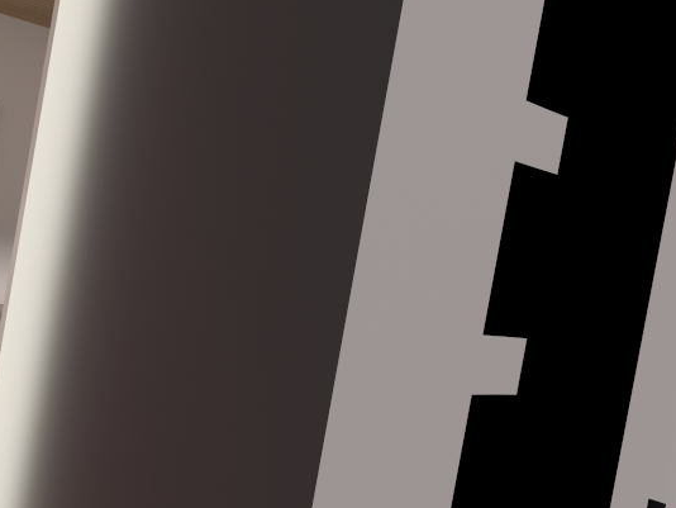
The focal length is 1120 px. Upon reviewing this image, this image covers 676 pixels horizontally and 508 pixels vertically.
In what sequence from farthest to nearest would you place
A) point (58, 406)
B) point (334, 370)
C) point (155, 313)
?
point (58, 406) > point (155, 313) > point (334, 370)

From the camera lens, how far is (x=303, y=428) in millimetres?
1454

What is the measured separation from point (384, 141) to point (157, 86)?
0.43 m

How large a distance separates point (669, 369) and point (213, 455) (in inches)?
44.5

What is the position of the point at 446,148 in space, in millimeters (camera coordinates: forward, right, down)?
(1544, 149, -144)

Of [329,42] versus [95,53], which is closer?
[329,42]

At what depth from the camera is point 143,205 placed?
5.52ft

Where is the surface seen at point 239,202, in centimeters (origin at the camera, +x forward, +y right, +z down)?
(156, -14, -7)

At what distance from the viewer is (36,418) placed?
5.88 ft

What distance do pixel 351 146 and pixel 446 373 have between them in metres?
0.39

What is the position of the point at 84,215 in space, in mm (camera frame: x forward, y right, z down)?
(1765, -399, -60)

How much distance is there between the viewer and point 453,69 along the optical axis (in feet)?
5.02

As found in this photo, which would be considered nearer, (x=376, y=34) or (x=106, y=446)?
(x=376, y=34)

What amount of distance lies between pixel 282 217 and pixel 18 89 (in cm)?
739

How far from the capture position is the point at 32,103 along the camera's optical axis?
8531mm

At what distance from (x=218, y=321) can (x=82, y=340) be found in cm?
29

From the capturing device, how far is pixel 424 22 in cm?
146

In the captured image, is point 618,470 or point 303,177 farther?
point 618,470

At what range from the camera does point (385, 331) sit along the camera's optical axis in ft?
4.92

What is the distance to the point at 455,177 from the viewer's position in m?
1.57

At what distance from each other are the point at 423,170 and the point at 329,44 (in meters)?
0.21

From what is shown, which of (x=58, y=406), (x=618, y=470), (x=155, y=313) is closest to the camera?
(x=155, y=313)

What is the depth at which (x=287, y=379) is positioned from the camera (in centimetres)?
148
